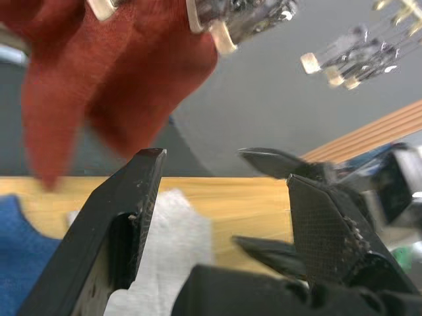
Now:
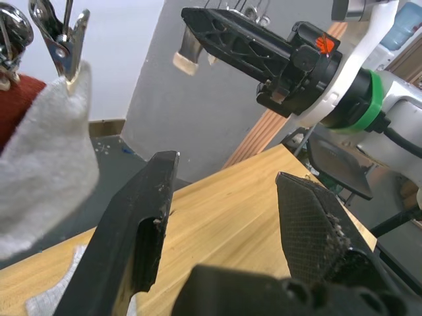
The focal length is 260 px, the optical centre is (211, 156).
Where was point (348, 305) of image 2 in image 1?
on the gripper
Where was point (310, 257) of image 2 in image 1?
on the gripper
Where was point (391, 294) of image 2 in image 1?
on the gripper
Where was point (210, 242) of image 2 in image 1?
[241, 213]
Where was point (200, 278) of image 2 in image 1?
on the gripper
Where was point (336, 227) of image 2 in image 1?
on the gripper
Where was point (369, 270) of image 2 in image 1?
on the gripper
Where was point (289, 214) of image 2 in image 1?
on the gripper
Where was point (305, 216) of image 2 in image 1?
on the gripper
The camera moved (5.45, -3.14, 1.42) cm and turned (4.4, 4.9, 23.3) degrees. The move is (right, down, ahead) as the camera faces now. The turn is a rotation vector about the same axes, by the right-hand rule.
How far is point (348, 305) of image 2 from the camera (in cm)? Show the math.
Match in image 1: it moves with the camera, so can't triangulate
Estimated depth ≈ 4.8 cm
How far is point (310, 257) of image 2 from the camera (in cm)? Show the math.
Match in image 1: it moves with the camera, so can't triangulate
Estimated depth ≈ 7.0 cm
